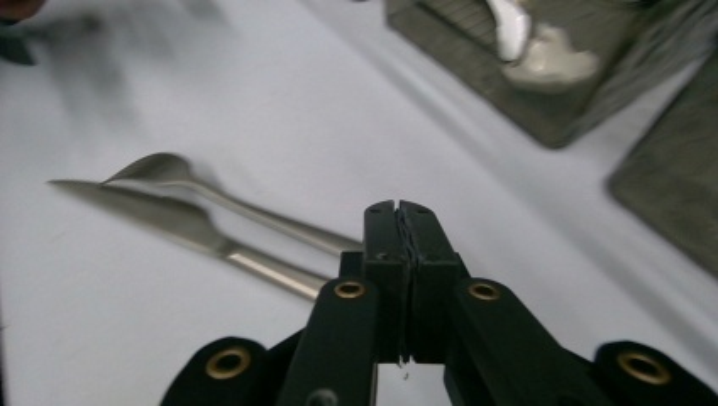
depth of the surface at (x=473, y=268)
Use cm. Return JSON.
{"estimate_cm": 15.8}

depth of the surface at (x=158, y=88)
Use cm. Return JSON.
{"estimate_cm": 24.5}

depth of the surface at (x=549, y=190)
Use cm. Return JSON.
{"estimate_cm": 17.3}

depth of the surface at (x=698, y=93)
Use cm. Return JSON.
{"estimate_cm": 11.7}

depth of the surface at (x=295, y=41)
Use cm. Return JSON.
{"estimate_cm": 25.4}

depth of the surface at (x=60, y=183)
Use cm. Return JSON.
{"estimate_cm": 21.0}

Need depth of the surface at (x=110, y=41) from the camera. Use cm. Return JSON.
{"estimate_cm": 28.1}

